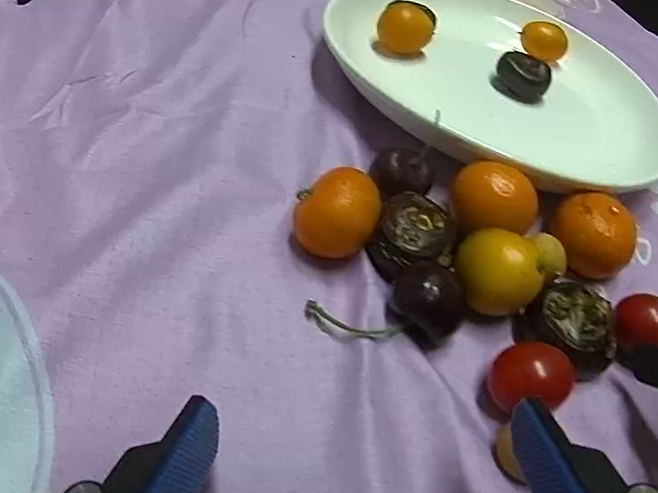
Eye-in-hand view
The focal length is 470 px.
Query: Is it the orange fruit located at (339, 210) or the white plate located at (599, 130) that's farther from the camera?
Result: the white plate
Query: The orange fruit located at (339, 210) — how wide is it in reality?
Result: 38 millimetres
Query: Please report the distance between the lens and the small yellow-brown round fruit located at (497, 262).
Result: 172 millimetres
